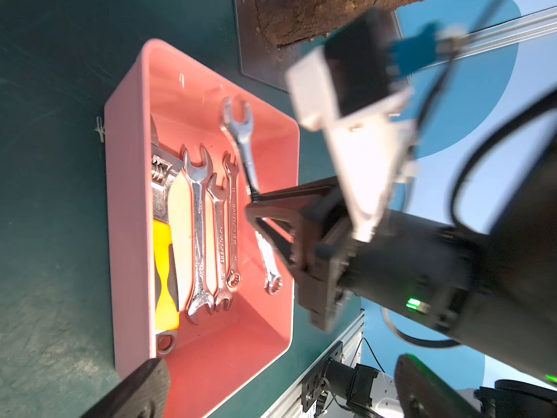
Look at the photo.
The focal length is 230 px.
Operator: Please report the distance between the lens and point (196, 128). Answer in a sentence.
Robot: The distance between the lens and point (196, 128) is 23.9 centimetres.
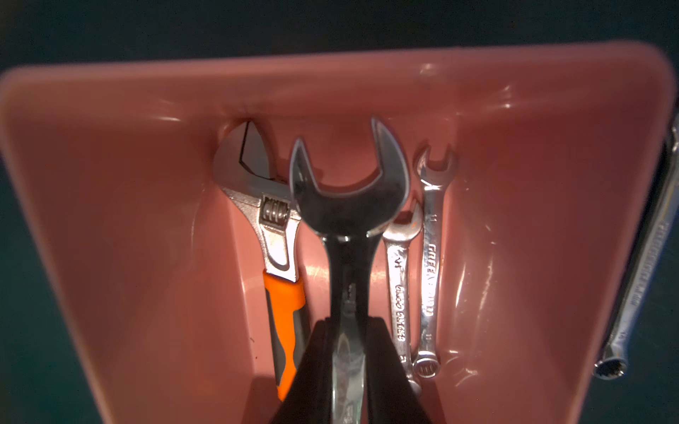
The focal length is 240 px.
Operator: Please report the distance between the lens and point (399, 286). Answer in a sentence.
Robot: The distance between the lens and point (399, 286) is 15.2 centimetres.
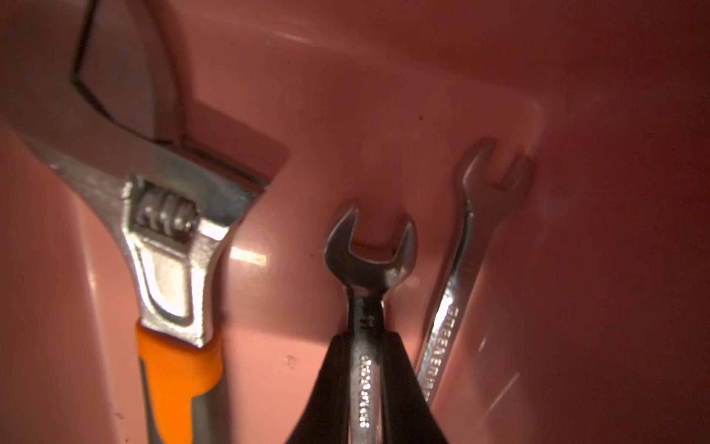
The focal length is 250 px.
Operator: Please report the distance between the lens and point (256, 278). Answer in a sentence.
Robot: The distance between the lens and point (256, 278) is 8.2 centimetres.
